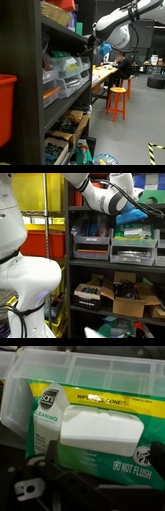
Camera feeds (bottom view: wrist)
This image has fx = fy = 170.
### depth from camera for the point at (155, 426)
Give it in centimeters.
approx. 23.8 cm

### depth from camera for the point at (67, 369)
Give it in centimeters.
approx. 22.8 cm

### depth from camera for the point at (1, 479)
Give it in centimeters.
approx. 9.3 cm

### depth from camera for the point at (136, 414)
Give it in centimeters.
approx. 24.3 cm

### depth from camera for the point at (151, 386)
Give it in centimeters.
approx. 20.7 cm

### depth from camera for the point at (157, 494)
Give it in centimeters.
approx. 9.2 cm

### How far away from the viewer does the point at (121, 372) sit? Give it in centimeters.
approx. 21.7 cm

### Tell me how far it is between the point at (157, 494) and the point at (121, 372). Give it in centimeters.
approx. 16.4 cm

